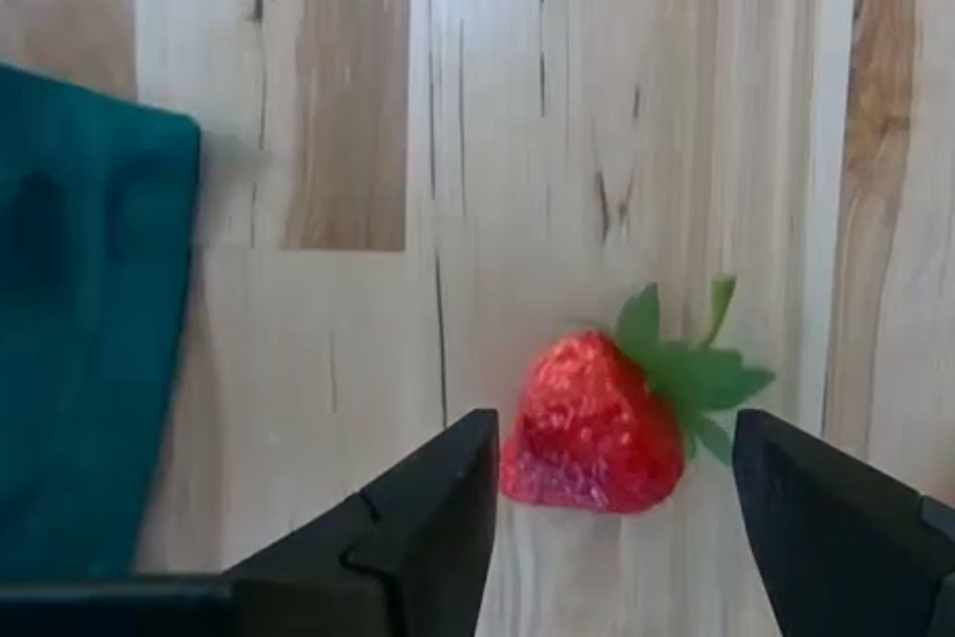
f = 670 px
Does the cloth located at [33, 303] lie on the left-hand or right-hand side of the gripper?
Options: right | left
left
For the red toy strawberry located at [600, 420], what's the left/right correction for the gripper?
left: 0.5 cm
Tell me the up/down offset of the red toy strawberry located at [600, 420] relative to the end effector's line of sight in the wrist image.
up: 0.2 cm
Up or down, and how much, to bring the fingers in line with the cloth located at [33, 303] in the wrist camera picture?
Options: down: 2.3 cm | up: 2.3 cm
up: 2.3 cm
